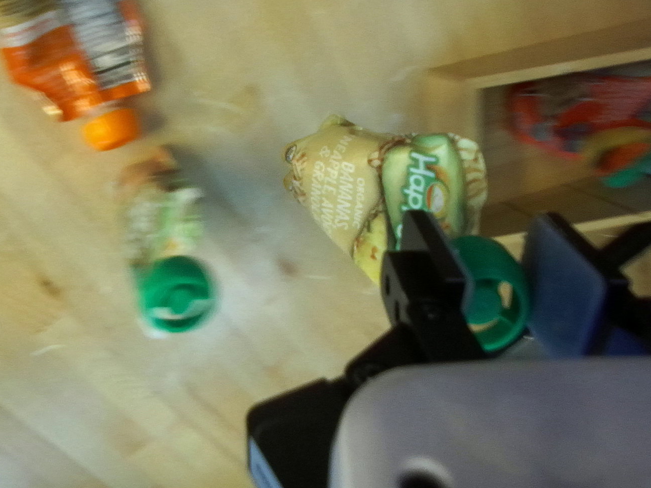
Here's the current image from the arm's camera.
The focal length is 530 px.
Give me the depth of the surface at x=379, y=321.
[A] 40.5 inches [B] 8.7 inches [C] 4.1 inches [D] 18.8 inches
D
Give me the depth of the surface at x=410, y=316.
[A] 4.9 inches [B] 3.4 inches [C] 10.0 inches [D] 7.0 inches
A
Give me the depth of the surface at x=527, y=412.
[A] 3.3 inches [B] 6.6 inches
A
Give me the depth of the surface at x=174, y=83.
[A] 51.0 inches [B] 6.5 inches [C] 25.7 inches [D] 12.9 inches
D
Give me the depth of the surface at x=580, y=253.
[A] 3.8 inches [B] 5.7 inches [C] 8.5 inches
B
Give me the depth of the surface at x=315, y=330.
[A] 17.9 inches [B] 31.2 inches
A
